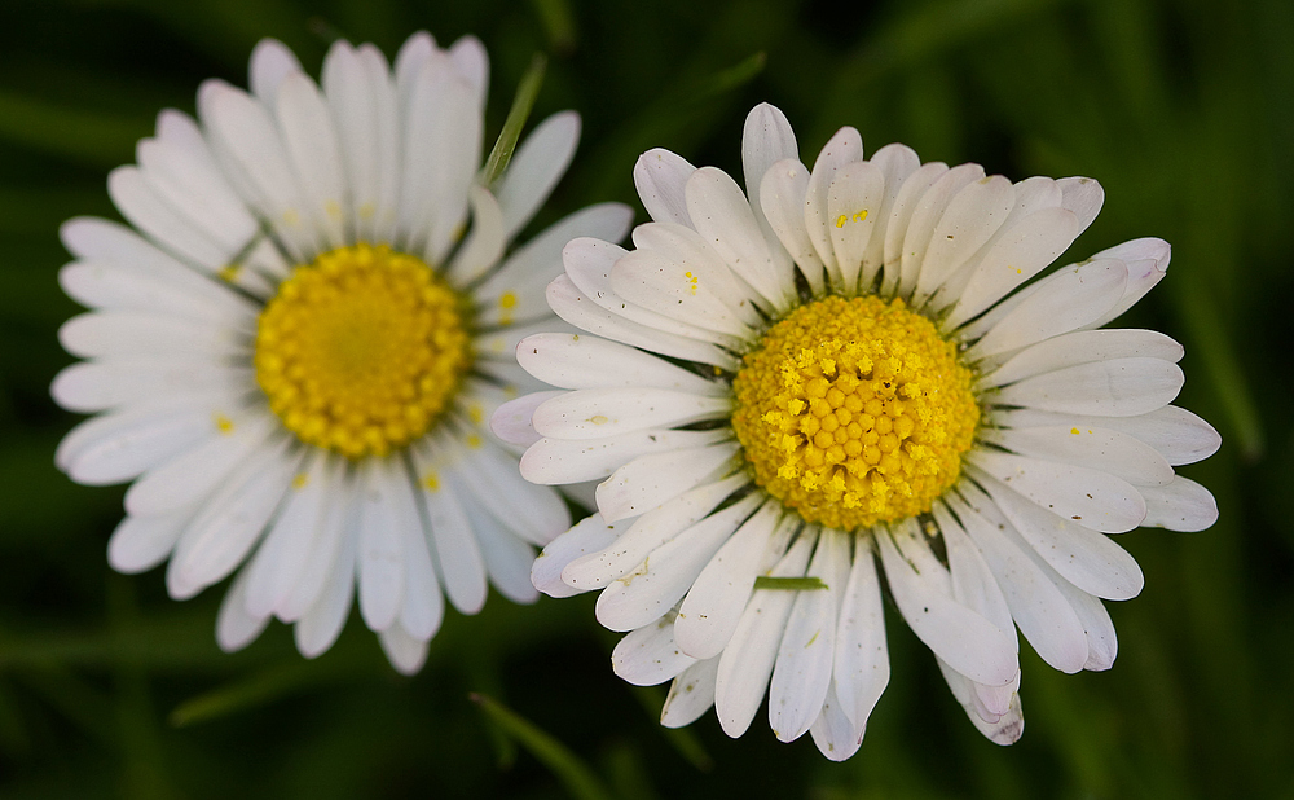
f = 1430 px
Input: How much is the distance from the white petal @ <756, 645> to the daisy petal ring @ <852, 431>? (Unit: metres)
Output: 0.008 m
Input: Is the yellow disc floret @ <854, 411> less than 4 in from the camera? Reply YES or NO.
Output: YES
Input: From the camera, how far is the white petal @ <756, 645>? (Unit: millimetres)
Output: 47 mm
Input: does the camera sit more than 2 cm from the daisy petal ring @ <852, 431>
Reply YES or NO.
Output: YES
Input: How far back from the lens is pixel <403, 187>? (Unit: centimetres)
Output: 5.5 cm
